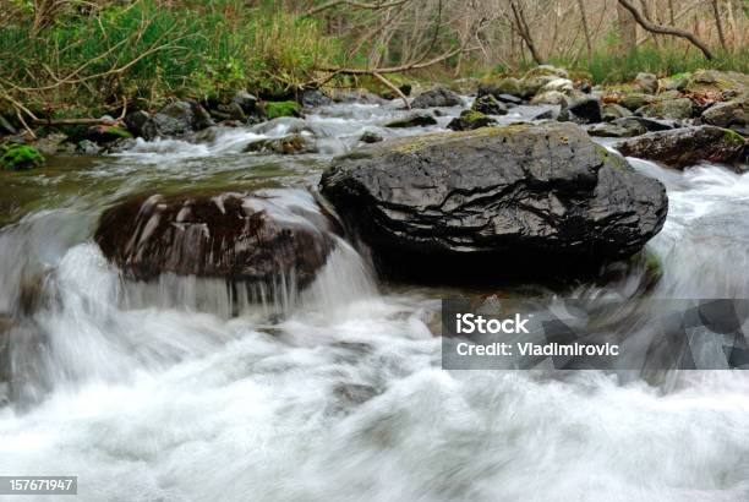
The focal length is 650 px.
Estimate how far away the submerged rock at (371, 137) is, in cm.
698.8
